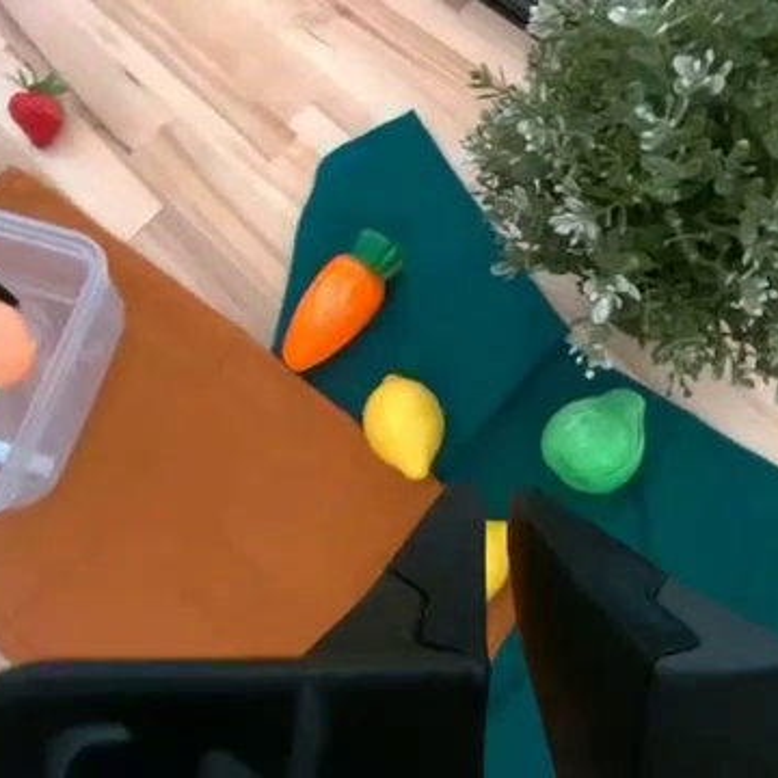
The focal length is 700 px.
Along the image's horizontal, which way should someone push the round green toy fruit at (595, 431) to move it toward the yellow plastic lemon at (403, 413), right or left?
Answer: left
Scanning the photo from top to bottom, do you reach the carrot before the plant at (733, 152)?
Answer: no
Making a collage where they overlap and the real depth order is kept, which of the plant or the yellow plastic lemon goes in front?
Answer: the plant
Which direction, left or right, is a sideways-moving arm going if it passes over the yellow plastic lemon before the round green toy fruit at (595, 431)?
Answer: right
Were the plant and the carrot swapped, would the camera then see the plant to the left or right of the carrot?
Answer: left
Using the usual image convention with the origin at the top-left corner, which has a greater row index: the round green toy fruit at (595, 431) or the plant?
Answer: the round green toy fruit
